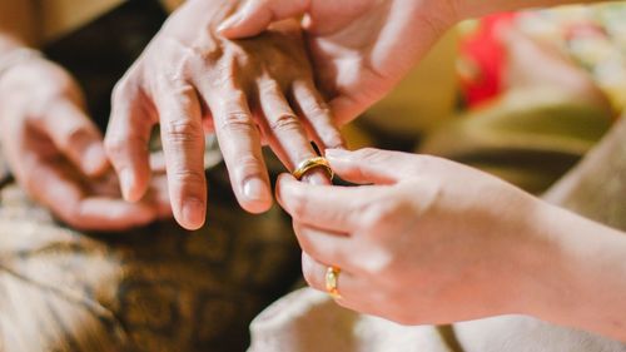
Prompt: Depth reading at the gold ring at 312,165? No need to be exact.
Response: 21 inches

